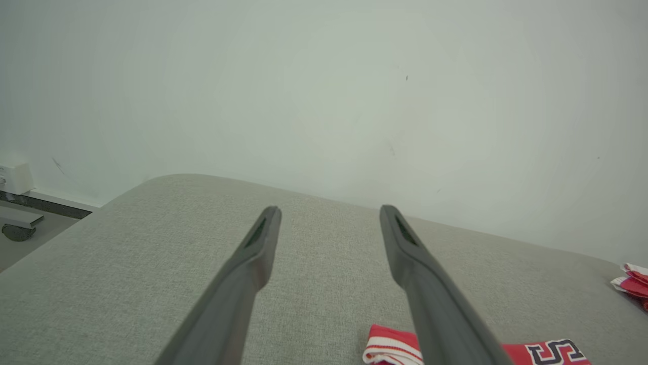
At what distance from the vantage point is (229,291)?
0.219ft

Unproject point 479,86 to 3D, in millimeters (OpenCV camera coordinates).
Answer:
(366, -252, 571)

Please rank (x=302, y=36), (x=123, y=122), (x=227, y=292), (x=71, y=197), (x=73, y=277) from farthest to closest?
1. (x=71, y=197)
2. (x=123, y=122)
3. (x=302, y=36)
4. (x=73, y=277)
5. (x=227, y=292)

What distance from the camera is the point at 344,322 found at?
0.228m

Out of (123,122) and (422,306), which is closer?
(422,306)

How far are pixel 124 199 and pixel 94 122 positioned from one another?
0.464 m

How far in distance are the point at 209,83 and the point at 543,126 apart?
2.734 ft

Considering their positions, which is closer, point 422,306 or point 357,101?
point 422,306

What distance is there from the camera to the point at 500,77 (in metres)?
0.561

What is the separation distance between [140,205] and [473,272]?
0.472 metres

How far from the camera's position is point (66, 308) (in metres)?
0.192

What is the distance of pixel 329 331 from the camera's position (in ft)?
0.715

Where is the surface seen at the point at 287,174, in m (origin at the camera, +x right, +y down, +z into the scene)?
(-0.099, -0.051, 0.671)

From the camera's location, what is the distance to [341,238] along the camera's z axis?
1.131 ft

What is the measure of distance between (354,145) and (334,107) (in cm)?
10.5

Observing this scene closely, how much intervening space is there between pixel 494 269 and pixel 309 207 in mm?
298

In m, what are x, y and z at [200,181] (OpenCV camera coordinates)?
(-0.215, -0.020, 0.427)

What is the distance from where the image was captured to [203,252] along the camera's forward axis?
27.4 centimetres

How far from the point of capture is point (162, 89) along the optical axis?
592 millimetres

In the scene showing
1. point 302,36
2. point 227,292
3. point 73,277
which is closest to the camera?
point 227,292

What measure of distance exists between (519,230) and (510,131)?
1.040 feet

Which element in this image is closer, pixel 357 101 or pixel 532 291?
pixel 532 291

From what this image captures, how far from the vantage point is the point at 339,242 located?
1.105 feet
